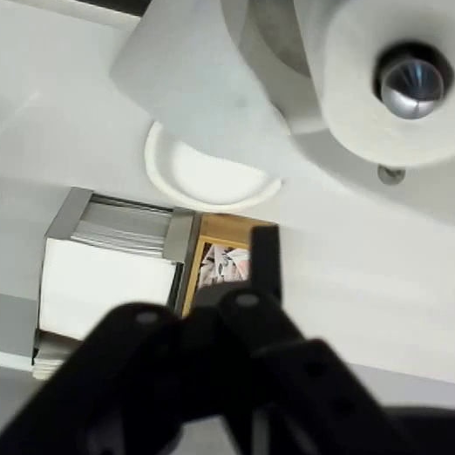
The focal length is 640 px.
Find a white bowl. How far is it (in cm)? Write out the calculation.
Pixel: (208, 172)
Edge pixels: (143, 151), (257, 205)
Size in pixels = √((257 - 143)² + (205 - 151)²) = 126 px
Real size ≈ 13.4 cm
Distance from the camera = focal length × real size / size in pixels = 640 × 13.4 / 126 = 68.1 cm
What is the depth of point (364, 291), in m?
0.777
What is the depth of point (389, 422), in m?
0.084
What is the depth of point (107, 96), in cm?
66.1
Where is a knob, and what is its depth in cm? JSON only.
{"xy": [412, 90], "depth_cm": 32.6}
